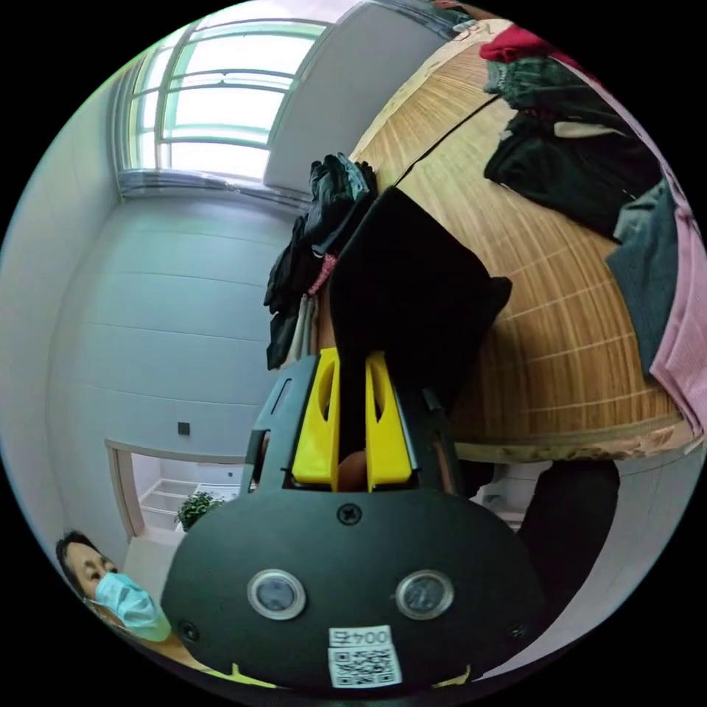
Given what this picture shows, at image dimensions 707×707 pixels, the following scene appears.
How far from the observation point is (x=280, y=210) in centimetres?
219.6

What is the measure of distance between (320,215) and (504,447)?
873 millimetres

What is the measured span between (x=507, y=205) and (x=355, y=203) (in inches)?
20.25

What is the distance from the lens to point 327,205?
0.603m

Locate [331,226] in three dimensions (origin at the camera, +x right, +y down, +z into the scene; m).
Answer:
(-0.094, -0.514, 0.712)

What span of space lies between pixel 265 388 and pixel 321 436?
1.952 metres

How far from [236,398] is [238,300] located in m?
0.963

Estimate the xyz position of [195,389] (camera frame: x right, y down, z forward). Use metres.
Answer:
(-1.435, 0.293, 1.510)

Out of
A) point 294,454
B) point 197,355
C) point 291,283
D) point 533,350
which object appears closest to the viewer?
point 294,454

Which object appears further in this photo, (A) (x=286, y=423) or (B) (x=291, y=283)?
(B) (x=291, y=283)

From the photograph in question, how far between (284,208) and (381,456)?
299.5cm

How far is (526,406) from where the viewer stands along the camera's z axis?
0.238 metres

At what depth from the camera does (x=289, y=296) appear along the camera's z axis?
3.704 feet

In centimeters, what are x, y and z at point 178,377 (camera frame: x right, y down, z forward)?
(-159.7, 18.2, 144.9)

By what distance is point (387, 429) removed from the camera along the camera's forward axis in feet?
0.240

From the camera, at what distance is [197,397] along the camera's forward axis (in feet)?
4.938

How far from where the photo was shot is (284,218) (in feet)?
7.422

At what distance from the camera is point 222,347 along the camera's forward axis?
1702mm

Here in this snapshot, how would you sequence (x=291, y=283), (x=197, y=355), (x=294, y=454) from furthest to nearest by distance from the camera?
(x=197, y=355)
(x=291, y=283)
(x=294, y=454)

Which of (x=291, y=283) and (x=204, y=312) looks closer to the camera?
(x=291, y=283)

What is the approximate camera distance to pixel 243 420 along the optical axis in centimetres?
166.8

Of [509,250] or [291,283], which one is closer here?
[509,250]

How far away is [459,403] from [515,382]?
4.24 inches
